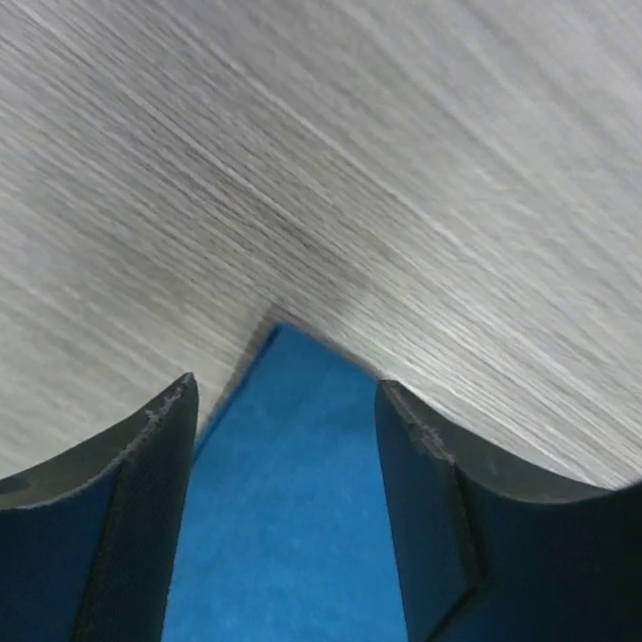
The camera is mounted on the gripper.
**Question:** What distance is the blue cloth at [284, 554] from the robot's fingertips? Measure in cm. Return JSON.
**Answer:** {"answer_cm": 9.2}

